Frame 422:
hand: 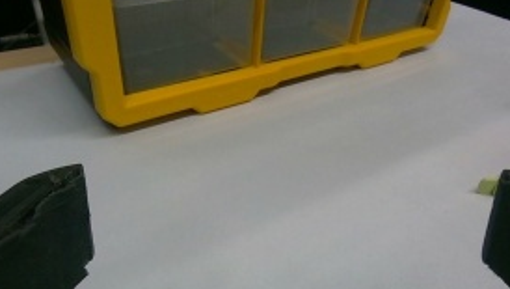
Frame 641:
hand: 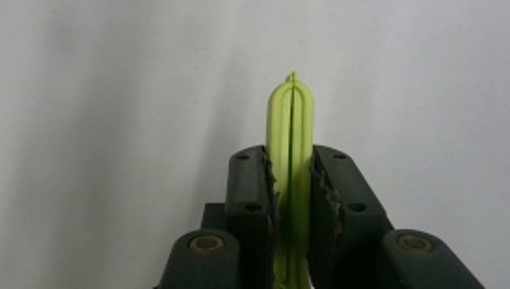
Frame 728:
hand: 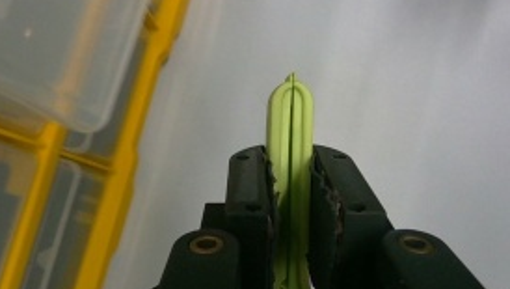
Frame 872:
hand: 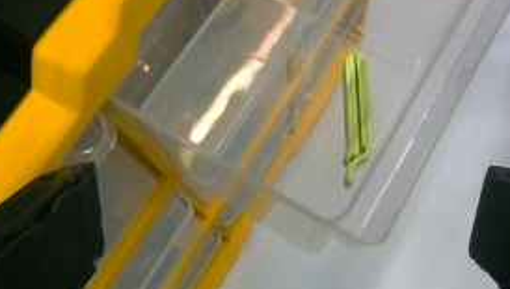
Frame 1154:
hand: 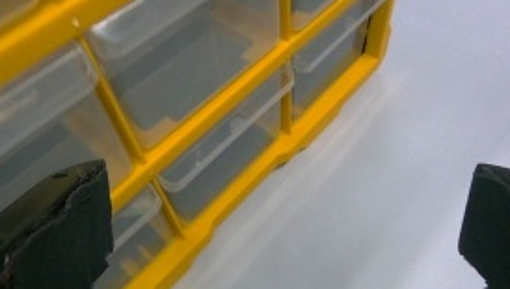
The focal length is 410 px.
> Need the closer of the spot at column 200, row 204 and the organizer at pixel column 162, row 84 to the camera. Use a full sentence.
Weighing the spot at column 200, row 204 against the organizer at pixel column 162, row 84 for camera distance, the nearer is the organizer at pixel column 162, row 84.
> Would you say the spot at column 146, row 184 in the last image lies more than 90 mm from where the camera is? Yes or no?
Yes
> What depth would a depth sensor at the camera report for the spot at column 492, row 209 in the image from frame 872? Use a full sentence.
The scene depth at the spot at column 492, row 209 in the image from frame 872 is 84 mm.
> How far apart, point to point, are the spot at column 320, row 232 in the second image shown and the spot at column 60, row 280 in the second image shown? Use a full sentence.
A string stretched from the spot at column 320, row 232 in the second image shown to the spot at column 60, row 280 in the second image shown would measure 125 mm.
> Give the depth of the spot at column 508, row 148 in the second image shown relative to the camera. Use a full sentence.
From the lens, the spot at column 508, row 148 in the second image shown is about 162 mm away.
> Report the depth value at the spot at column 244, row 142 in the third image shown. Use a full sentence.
The spot at column 244, row 142 in the third image shown appears at a camera distance of 339 mm.
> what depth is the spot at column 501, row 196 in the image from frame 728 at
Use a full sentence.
Looking through the camera, the spot at column 501, row 196 in the image from frame 728 is about 314 mm away.
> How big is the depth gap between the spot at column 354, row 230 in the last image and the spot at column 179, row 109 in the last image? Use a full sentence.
The depth offset of the spot at column 354, row 230 in the last image relative to the spot at column 179, row 109 in the last image is 91 mm.
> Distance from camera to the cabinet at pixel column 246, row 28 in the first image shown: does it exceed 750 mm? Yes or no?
No
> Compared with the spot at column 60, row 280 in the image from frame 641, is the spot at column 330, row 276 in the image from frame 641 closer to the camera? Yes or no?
Yes
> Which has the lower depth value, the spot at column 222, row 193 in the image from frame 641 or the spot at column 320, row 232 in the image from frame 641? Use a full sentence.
Weighing the spot at column 222, row 193 in the image from frame 641 against the spot at column 320, row 232 in the image from frame 641 for camera distance, the nearer is the spot at column 320, row 232 in the image from frame 641.
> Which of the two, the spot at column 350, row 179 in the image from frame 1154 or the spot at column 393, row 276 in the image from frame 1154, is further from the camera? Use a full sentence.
Between the spot at column 350, row 179 in the image from frame 1154 and the spot at column 393, row 276 in the image from frame 1154, the more distant from the lens is the spot at column 350, row 179 in the image from frame 1154.
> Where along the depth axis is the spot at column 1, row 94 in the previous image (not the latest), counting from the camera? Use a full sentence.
From where the picture was taken, the spot at column 1, row 94 in the previous image (not the latest) is about 116 mm away.
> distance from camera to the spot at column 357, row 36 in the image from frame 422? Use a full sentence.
The depth of the spot at column 357, row 36 in the image from frame 422 is 409 mm.
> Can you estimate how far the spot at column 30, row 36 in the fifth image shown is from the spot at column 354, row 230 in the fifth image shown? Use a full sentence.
distance from the spot at column 354, row 230 in the fifth image shown to the spot at column 30, row 36 in the fifth image shown is roughly 255 mm
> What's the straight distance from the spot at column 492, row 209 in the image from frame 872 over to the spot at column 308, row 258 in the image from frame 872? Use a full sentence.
distance from the spot at column 492, row 209 in the image from frame 872 to the spot at column 308, row 258 in the image from frame 872 is roughly 315 mm
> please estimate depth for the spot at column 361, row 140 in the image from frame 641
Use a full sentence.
Looking through the camera, the spot at column 361, row 140 in the image from frame 641 is about 164 mm away.
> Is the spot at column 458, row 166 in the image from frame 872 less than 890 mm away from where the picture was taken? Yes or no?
Yes
